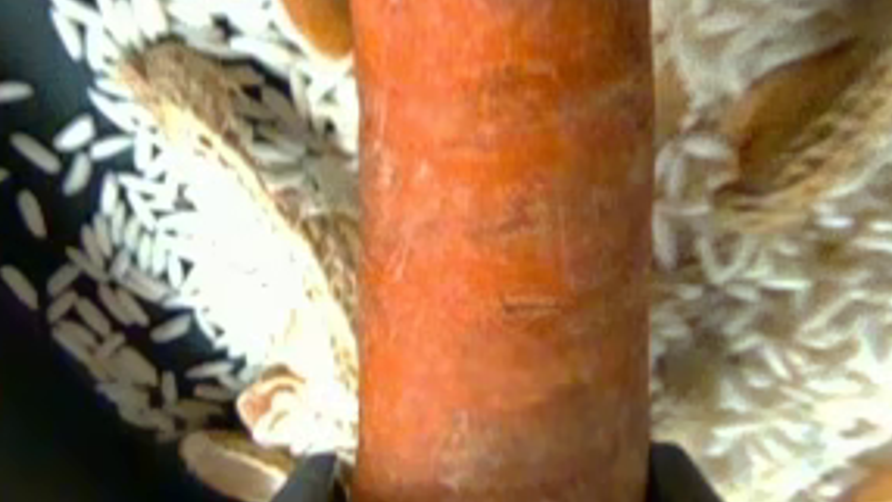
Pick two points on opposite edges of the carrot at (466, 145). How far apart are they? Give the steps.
True size ~ 2.3 cm
Edge pixels: (364, 146), (651, 145)
Apparent size = sqrt((651 - 364)**2 + (146 - 145)**2) = 287 px
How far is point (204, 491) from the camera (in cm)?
15.0
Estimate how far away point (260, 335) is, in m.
0.131
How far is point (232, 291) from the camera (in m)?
0.128
